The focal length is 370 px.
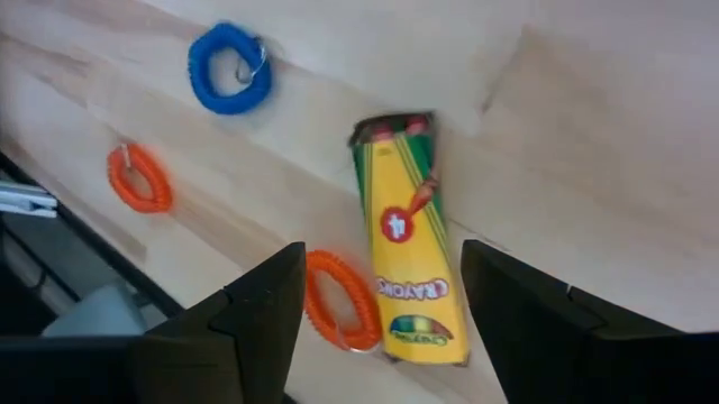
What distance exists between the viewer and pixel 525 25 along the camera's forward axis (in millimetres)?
127

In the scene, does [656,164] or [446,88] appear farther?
[446,88]

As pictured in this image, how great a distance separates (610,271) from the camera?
0.426 feet

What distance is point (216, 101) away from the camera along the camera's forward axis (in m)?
0.20

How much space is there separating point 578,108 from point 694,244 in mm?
57

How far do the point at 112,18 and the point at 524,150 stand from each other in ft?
0.86

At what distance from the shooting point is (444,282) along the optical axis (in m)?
0.14

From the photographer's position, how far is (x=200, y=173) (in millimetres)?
224

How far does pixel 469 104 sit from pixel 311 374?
171 mm

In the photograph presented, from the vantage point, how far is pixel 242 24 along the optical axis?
0.609 feet

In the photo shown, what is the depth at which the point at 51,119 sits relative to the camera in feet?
0.98

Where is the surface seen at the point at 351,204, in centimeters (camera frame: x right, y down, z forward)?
(-0.3, 0.3, 17.6)

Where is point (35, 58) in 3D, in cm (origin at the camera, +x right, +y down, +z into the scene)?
(-26.0, -11.3, 29.2)

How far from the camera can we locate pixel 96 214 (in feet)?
0.97

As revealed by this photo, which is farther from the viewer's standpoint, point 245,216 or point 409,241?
point 245,216

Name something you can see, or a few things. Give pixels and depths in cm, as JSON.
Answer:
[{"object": "yellow crayon packet", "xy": [407, 279], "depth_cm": 14.9}]

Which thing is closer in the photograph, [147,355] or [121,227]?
[147,355]

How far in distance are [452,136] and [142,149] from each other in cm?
21.1
